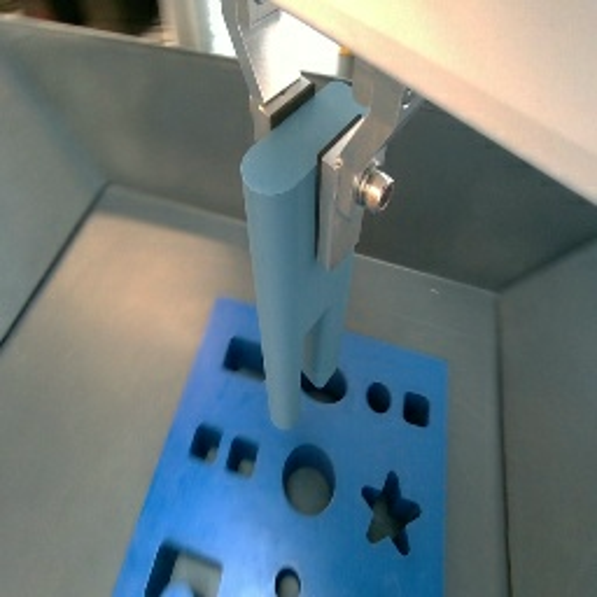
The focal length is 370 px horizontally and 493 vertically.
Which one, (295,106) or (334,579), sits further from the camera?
(334,579)

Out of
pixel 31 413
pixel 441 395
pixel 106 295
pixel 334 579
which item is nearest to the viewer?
pixel 334 579

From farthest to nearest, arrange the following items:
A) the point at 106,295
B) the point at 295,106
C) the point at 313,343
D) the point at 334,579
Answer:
1. the point at 106,295
2. the point at 334,579
3. the point at 313,343
4. the point at 295,106

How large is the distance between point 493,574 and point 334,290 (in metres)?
0.268

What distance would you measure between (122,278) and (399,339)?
0.336 m

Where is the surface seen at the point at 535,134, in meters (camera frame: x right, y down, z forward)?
(0.041, -0.021, 0.061)

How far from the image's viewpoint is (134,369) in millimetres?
391

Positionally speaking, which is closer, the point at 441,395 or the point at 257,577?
the point at 257,577

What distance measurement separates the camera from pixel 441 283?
44.3cm

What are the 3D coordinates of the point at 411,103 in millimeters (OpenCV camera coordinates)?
(33, -40, 99)

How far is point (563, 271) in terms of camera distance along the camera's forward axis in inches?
14.93

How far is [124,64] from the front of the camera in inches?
16.41

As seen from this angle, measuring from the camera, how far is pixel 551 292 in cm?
37.9

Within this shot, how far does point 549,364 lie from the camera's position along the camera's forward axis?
1.141 feet

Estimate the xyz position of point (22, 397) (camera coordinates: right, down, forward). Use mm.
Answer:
(-282, 78, 377)

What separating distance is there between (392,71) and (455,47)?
12 mm

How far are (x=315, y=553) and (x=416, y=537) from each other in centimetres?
7.7

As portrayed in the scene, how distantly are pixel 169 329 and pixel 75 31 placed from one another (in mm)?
278

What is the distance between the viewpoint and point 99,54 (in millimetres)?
418

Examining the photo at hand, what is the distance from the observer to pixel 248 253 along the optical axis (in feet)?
1.524

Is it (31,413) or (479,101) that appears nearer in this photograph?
(479,101)

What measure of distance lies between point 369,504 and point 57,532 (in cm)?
27.7

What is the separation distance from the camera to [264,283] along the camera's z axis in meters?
0.139
